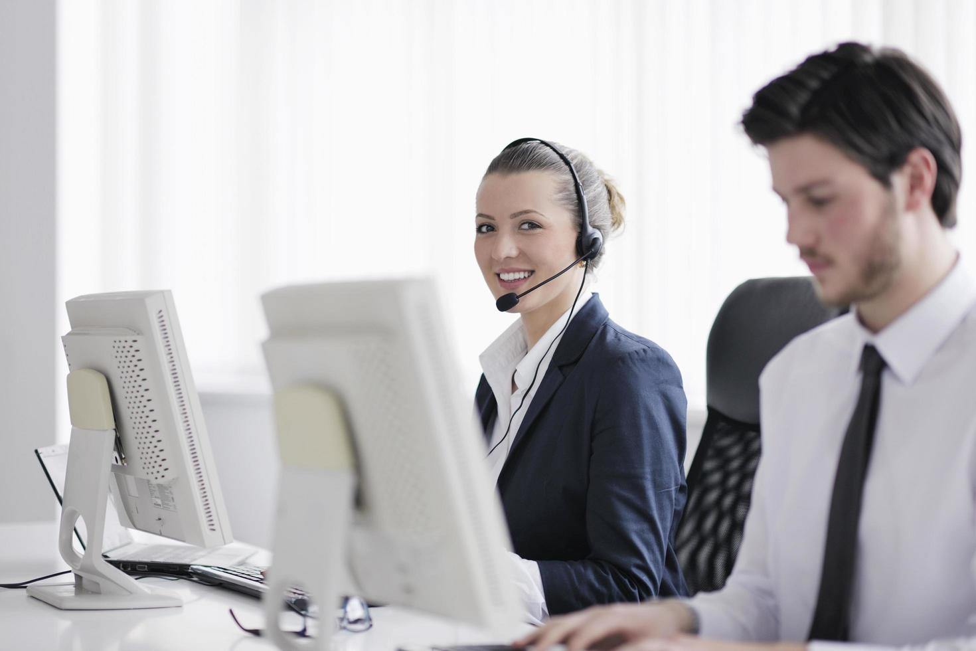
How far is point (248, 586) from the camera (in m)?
2.79
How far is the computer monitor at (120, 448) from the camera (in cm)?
271.5
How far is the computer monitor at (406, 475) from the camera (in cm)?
224.0
